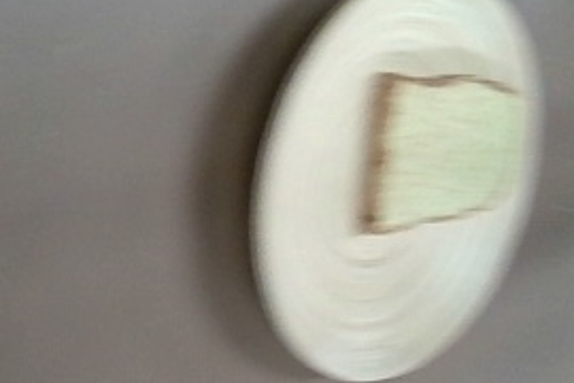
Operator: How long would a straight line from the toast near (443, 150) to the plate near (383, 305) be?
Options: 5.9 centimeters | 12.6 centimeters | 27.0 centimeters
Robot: 12.6 centimeters
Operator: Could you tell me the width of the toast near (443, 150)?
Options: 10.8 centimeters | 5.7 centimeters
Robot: 10.8 centimeters
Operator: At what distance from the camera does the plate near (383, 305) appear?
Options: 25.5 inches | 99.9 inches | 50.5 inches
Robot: 25.5 inches
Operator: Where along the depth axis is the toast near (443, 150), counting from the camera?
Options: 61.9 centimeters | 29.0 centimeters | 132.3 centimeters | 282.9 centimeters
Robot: 61.9 centimeters
